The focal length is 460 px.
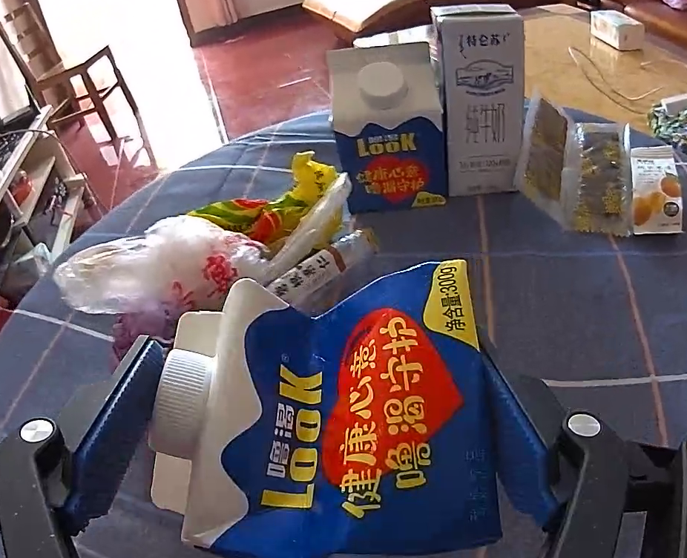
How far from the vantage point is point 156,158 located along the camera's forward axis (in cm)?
182.6

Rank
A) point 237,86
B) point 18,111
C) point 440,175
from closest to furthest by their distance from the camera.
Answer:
point 440,175
point 18,111
point 237,86

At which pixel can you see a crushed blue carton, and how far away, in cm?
[355,421], 10.2 cm

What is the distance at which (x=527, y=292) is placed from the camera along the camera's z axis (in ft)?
0.826

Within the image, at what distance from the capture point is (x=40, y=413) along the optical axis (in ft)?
0.741

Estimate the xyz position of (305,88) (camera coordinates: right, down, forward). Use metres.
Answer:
(-0.177, -0.915, 2.077)

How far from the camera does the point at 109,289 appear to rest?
0.211m

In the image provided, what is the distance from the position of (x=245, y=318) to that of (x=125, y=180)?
1891mm

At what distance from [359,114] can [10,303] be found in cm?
114.7

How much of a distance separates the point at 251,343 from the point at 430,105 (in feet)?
0.698

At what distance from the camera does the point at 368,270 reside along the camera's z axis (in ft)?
0.936

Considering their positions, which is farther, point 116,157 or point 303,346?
point 116,157

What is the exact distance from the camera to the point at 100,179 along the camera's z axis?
1.769m

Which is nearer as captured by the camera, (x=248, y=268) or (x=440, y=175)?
(x=248, y=268)

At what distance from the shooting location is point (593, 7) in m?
1.502

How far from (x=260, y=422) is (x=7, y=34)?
2545 millimetres

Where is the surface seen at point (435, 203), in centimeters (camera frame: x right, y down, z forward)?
(6.6, -5.2, 31.9)

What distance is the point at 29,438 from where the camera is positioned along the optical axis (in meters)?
0.066
